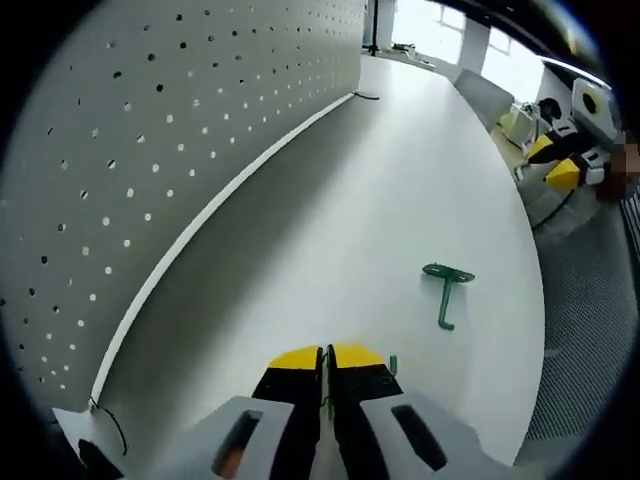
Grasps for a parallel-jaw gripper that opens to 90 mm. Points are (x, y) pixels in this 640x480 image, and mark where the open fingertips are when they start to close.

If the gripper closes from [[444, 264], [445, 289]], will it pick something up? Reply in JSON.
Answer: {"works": true}

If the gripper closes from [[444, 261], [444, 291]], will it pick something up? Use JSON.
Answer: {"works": true}

